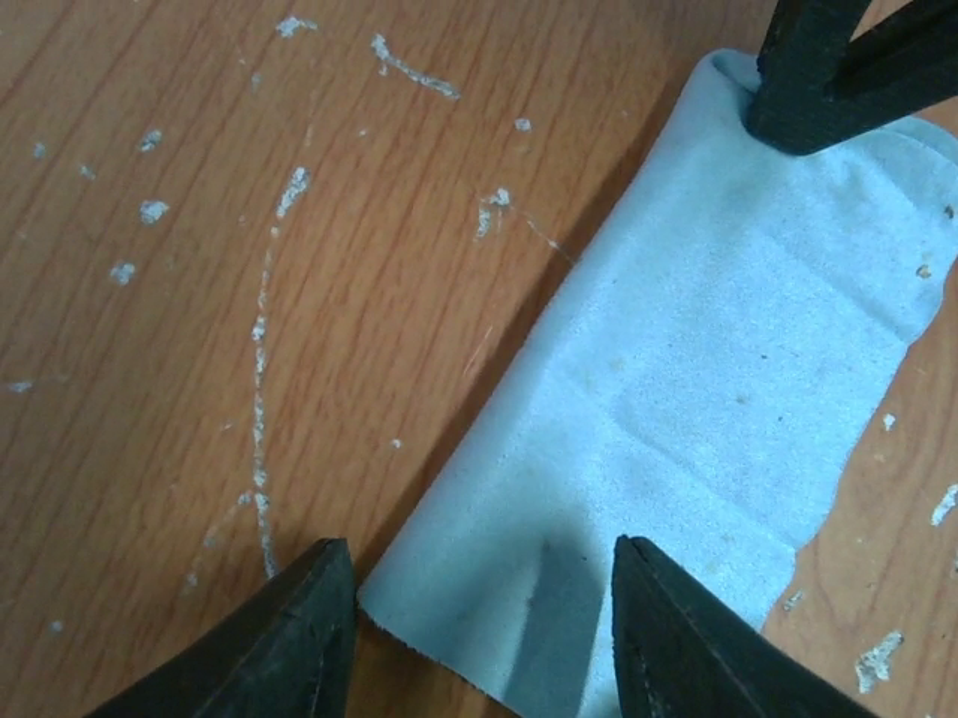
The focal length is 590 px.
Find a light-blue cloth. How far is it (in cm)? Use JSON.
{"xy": [693, 389], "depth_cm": 11.0}
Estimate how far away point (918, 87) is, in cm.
10.0
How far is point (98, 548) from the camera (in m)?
0.09
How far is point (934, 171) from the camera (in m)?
0.12
